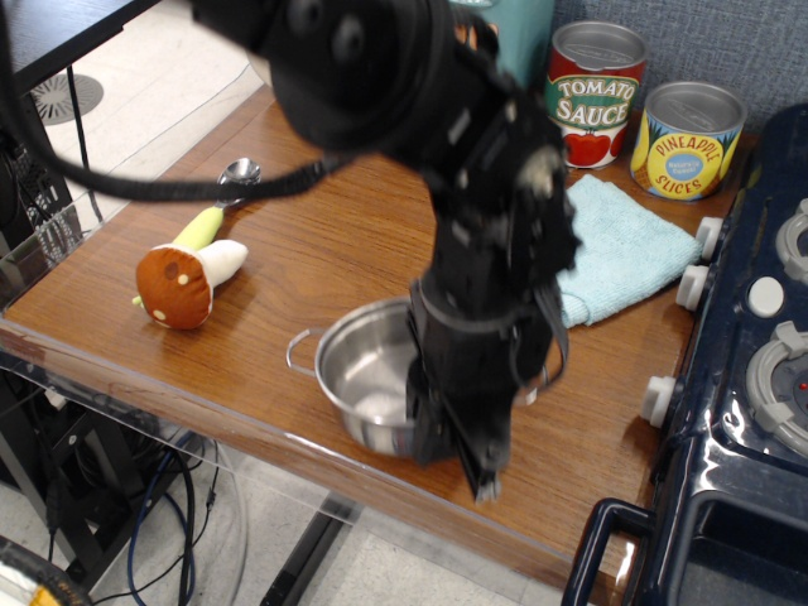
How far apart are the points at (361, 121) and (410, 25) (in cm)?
2.4
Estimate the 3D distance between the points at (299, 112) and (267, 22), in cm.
3.5
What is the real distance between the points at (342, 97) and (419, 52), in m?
0.020
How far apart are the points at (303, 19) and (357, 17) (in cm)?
1.4
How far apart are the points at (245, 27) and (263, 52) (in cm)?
0.6
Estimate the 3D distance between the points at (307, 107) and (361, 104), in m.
0.016
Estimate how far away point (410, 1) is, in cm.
16.5
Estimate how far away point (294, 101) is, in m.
0.180
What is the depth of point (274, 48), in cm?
14.8
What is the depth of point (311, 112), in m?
0.176
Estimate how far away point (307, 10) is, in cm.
14.9
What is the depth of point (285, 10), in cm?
14.6
